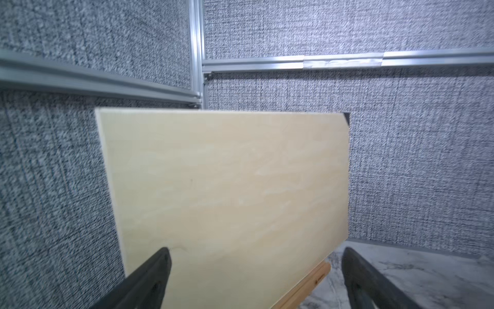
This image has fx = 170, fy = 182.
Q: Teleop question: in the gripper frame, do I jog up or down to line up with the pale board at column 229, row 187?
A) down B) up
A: A
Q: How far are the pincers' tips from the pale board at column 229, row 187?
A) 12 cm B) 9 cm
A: A
